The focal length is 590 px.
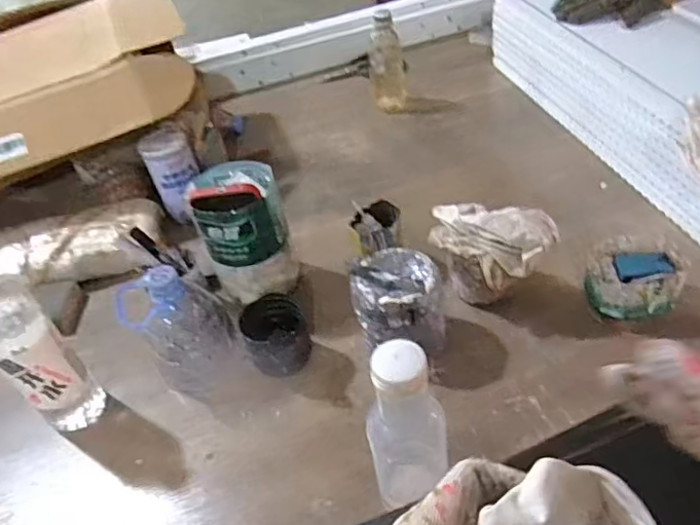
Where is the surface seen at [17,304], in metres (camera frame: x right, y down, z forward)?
(-0.314, 0.042, 0.590)

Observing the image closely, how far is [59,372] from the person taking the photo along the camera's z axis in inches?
24.51

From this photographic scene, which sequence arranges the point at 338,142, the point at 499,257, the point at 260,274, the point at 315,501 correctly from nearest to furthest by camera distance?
the point at 315,501, the point at 499,257, the point at 260,274, the point at 338,142

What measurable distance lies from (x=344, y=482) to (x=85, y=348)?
409mm

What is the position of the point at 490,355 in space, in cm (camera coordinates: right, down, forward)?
(15.9, 10.6, 64.9)

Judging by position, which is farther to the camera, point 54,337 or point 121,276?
point 121,276

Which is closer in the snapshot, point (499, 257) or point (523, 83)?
point (499, 257)

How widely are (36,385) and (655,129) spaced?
2.649 feet

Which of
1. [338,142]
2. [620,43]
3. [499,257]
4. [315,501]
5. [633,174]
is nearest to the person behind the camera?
[315,501]

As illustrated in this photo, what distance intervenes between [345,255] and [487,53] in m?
0.633

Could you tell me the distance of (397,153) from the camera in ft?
3.343

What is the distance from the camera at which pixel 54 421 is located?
0.670m

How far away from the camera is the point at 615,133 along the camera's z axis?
0.864m

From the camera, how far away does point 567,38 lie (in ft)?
3.129

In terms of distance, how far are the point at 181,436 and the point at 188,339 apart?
104 millimetres

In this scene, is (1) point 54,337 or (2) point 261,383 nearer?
(1) point 54,337

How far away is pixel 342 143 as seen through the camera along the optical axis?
105.7 cm

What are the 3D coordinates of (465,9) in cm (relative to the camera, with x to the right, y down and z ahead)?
(24.5, -52.9, 126.4)

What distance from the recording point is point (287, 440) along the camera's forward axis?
0.626 meters

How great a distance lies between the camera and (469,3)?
4.178 feet

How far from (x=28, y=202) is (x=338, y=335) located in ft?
2.105

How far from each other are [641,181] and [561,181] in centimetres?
11.7

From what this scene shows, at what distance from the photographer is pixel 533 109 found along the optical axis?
1053 mm
